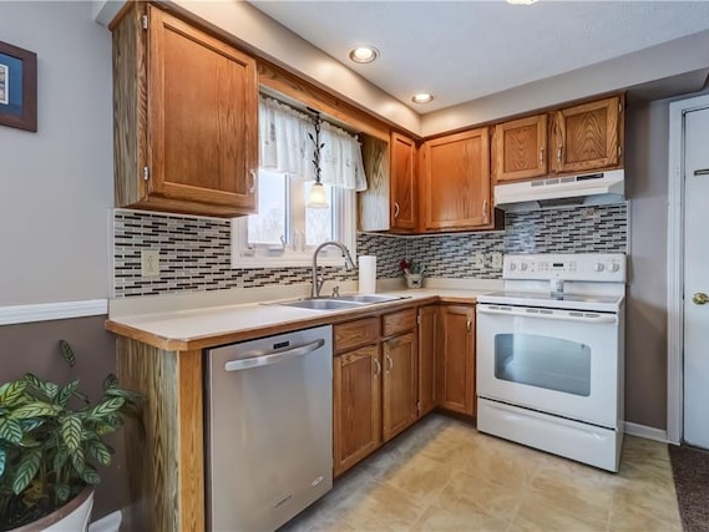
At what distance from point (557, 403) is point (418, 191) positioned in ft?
5.91

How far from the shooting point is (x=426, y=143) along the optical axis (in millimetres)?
3018

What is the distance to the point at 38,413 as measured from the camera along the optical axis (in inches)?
40.2

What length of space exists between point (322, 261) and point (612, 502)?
80.0 inches

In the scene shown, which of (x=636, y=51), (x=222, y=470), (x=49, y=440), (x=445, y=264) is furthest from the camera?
(x=445, y=264)

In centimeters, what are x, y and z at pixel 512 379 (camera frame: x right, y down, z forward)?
(99, 71, 231)

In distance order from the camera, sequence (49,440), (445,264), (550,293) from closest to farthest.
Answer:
(49,440)
(550,293)
(445,264)

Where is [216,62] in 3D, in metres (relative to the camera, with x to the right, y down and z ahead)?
(-0.61, -0.89, 1.61)

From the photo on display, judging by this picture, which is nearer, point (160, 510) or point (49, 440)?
point (49, 440)

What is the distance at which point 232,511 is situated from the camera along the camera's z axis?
4.41ft

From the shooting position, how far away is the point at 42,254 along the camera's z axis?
1.41 metres

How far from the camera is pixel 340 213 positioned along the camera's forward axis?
2.84 m

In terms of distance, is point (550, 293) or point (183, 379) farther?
point (550, 293)

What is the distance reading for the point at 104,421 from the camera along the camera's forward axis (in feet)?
3.78

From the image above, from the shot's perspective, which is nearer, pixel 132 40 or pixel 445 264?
pixel 132 40

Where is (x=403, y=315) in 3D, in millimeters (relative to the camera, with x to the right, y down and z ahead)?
(306, 312, 2309)

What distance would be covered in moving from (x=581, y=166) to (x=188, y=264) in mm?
2398

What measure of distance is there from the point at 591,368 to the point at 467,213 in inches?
51.2

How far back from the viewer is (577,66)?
2224 millimetres

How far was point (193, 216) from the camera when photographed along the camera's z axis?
1.85 meters

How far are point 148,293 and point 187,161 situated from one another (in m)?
0.64

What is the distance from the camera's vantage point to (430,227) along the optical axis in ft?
9.77

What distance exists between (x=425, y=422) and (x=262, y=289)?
1503 millimetres
